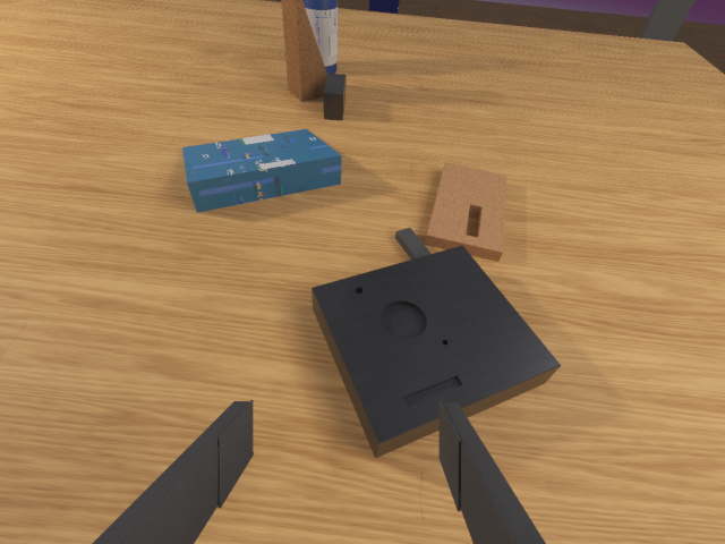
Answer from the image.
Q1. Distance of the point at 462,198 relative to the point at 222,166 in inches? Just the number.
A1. 10.2

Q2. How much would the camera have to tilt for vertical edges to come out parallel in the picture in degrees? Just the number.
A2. 48

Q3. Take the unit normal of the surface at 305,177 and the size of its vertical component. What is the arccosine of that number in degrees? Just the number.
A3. 90

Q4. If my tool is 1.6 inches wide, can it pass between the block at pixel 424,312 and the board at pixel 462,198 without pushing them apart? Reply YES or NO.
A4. NO

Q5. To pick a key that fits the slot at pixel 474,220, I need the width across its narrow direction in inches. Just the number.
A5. 0.5

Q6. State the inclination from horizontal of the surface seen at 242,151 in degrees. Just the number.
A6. 16

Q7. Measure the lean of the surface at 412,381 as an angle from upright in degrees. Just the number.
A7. 90

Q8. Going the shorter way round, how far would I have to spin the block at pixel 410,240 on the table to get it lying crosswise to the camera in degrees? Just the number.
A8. 65

